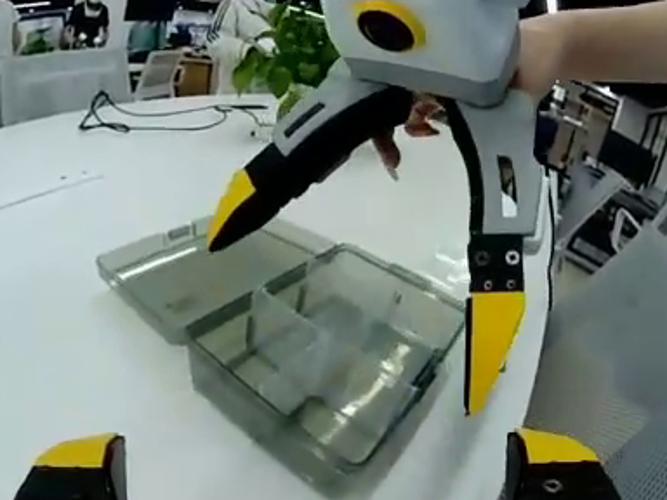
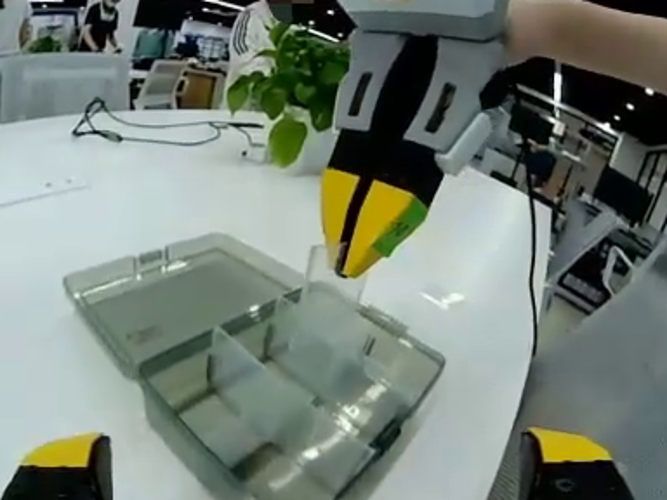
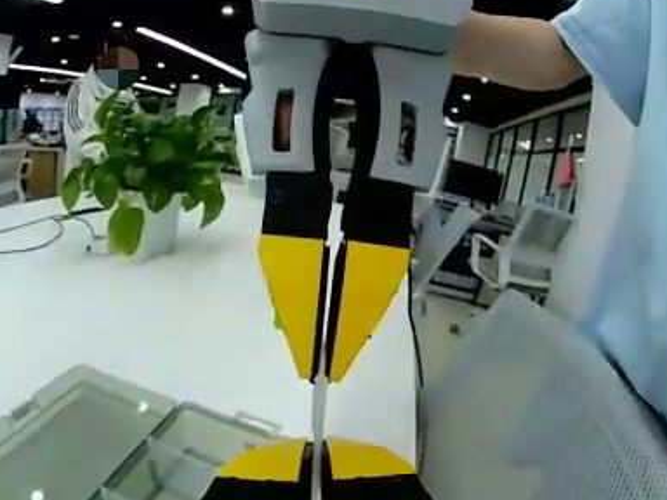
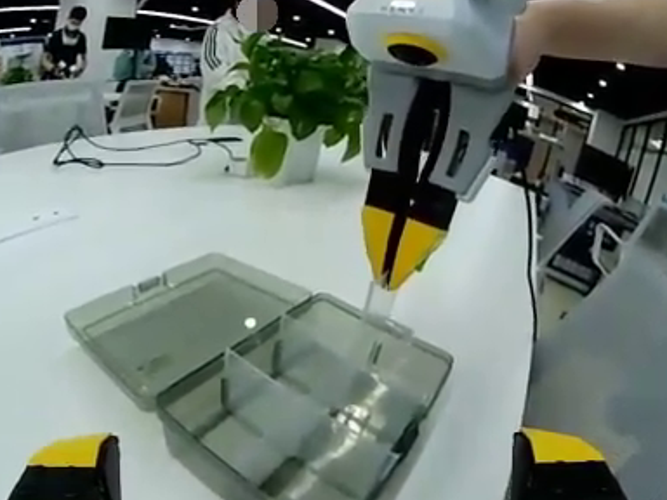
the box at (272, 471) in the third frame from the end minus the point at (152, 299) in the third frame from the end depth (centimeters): -6.3
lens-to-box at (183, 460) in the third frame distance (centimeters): 21.2
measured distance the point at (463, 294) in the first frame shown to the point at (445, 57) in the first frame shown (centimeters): 28.2
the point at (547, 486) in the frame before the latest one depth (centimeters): 19.5
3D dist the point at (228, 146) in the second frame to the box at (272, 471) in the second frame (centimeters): 72.3
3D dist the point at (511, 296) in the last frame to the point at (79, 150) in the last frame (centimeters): 97.5
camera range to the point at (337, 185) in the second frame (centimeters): 17.1
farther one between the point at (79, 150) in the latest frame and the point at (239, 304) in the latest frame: point at (79, 150) in the latest frame
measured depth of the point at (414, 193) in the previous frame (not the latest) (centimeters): 12.2
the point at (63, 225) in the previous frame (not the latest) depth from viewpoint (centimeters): 72.3
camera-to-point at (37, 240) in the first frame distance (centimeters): 28.2
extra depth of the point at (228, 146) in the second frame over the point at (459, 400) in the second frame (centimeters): 50.4
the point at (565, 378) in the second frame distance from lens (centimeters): 28.2
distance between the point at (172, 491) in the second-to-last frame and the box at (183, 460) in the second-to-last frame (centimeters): 2.6
